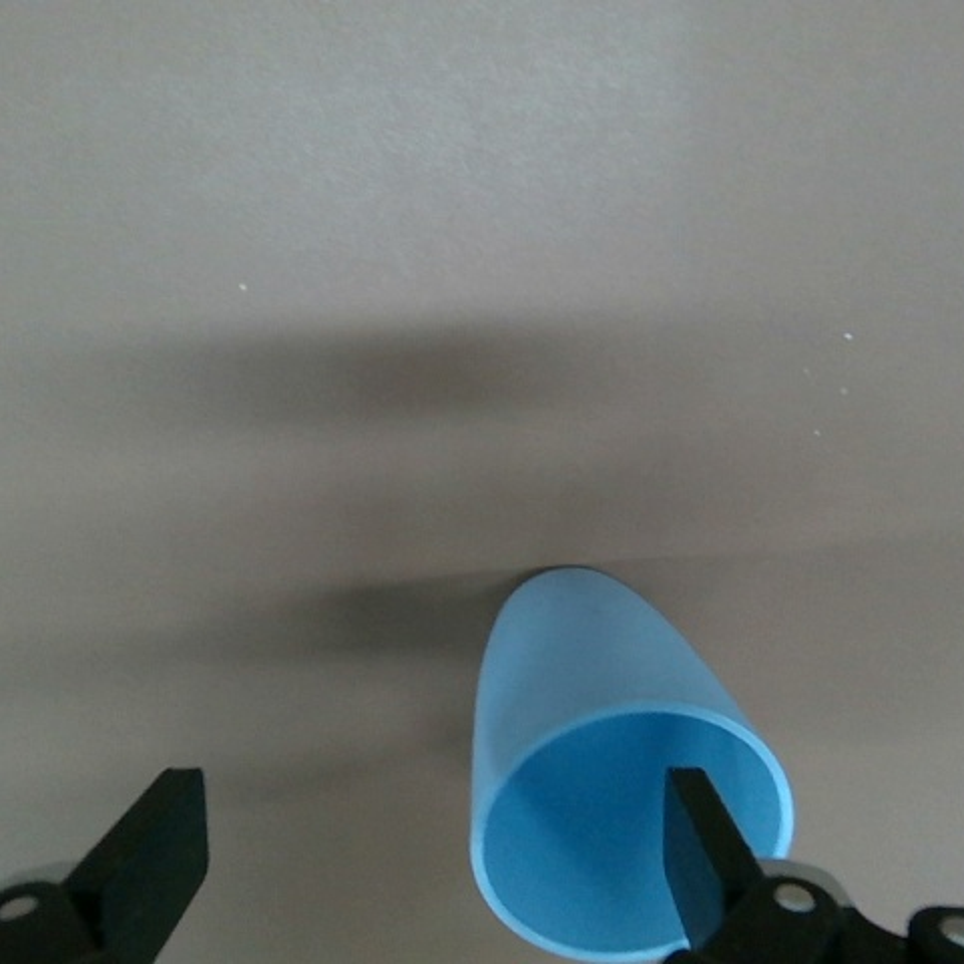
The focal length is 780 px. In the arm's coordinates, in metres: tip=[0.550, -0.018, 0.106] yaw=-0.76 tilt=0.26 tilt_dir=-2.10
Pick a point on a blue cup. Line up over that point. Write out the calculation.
Blue cup: pixel (593, 701)
Going straight down, the gripper lands at: (436, 555)
Gap right in the image ~ 0.038 m
Gap up in the image ~ 0.003 m
Image right, in the arm's axes = (cos(yaw), sin(yaw)) = (cos(-0.76), sin(-0.76)) = (0.725, -0.689)
Image up, in the arm's axes = (-sin(yaw), cos(yaw)) = (0.689, 0.725)
Move = gap right * image right + gap up * image up = 0.038 * (0.725, -0.689) + 0.003 * (0.689, 0.725) = (0.030, -0.024) m
New position = tip + move = (0.550, -0.018) + (0.030, -0.024) = (0.580, -0.042) m
Length of the move = sqrt(0.030**2 + (-0.024)**2) = 0.038 m
Lined up before the move (within 0.02 m)? 0.038 >= 0.02, so no
